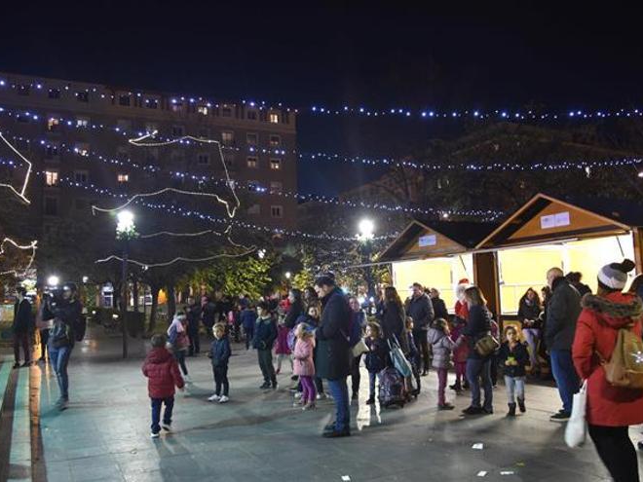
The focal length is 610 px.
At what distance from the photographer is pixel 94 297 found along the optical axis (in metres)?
50.4

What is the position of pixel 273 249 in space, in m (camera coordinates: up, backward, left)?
(-0.51, -35.71, 2.81)

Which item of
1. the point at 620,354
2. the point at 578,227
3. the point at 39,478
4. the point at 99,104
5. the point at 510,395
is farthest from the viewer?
the point at 99,104

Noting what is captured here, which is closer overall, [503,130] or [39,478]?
[39,478]

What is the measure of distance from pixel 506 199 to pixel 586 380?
24517 millimetres

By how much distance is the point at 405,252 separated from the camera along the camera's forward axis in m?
17.6

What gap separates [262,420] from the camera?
8001mm

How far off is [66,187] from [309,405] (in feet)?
167

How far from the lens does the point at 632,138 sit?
24.1 meters

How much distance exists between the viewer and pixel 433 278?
1784cm

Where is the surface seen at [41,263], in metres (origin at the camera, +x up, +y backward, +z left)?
(-1.28, -35.14, 16.04)

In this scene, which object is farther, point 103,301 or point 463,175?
point 103,301

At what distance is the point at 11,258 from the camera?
3317 centimetres

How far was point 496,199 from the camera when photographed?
27.2 m

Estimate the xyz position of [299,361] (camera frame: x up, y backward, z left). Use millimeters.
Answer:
(-1746, -8846, 316)

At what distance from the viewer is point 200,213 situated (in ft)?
96.5

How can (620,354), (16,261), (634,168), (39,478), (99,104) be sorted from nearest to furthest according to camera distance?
(620,354) → (39,478) → (634,168) → (16,261) → (99,104)

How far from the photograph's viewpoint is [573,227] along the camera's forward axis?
1245 cm

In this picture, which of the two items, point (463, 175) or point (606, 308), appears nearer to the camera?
point (606, 308)

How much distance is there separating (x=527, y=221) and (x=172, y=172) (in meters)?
21.2

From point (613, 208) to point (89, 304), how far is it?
40.4 meters

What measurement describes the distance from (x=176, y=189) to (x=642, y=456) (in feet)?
84.6

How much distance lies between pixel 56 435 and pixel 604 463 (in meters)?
6.31
